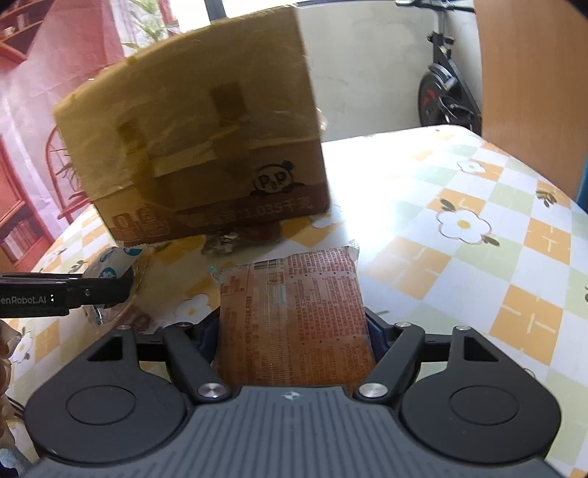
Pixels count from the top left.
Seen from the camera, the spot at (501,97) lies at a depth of 33 cm.
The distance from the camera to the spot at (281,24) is 17 cm.
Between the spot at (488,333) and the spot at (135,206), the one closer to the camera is the spot at (488,333).
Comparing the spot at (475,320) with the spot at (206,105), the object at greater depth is the spot at (206,105).
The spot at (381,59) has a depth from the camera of 127 cm.
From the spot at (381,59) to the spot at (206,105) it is 155 cm.
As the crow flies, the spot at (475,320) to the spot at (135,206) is 35 cm.
